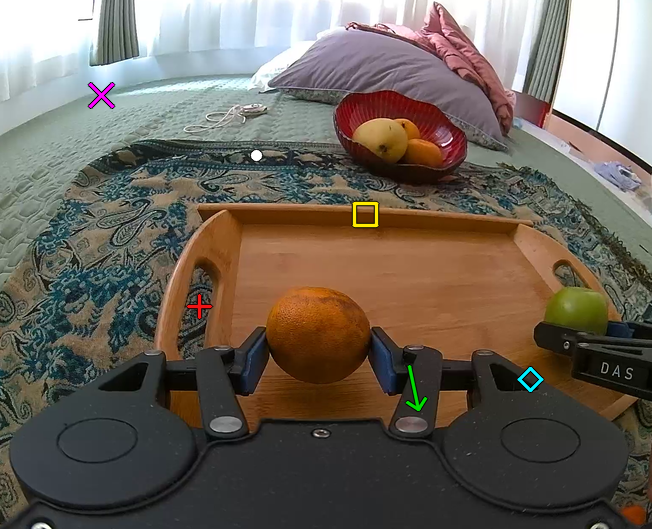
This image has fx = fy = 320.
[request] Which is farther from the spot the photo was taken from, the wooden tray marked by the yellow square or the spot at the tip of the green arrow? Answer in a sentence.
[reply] I think the wooden tray marked by the yellow square.
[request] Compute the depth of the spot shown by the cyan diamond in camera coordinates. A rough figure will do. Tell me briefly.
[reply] Depth: 7 cm.
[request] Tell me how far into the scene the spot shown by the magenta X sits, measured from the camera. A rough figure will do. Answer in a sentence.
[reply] It's about 101 cm away.
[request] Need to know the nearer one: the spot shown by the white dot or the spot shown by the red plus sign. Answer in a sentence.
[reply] The spot shown by the red plus sign is in front.
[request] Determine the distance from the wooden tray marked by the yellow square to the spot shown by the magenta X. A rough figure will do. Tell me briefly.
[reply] Roughly 147 cm.
